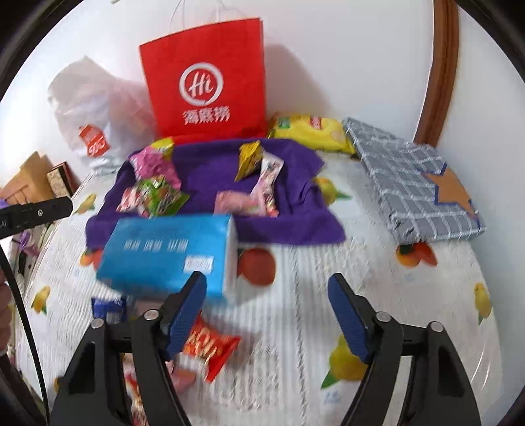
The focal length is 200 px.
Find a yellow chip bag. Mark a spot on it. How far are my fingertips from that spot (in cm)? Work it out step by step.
Where the fingertips would meet: at (268, 278), depth ≈ 12.9 cm
Yellow chip bag: at (250, 153), depth ≈ 29.4 cm
Forward = object depth - fingertip depth = 29.4 - 12.9 = 16.5 cm
Right of the fingertips ≈ -2.6 cm
Down from the fingertips ≈ -14.3 cm
Straight-line distance = sqrt(forward^2 + right^2 + down^2) = sqrt(16.5^2 + (-2.6)^2 + (-14.3)^2) = 22.0 cm
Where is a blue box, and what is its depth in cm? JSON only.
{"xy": [150, 258], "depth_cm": 17.0}
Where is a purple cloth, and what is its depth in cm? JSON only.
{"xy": [206, 167], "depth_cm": 35.5}
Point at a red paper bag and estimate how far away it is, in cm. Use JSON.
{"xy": [205, 74], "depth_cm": 26.9}
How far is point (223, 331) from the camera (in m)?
0.181
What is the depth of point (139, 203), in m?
0.271
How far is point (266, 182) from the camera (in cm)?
28.7
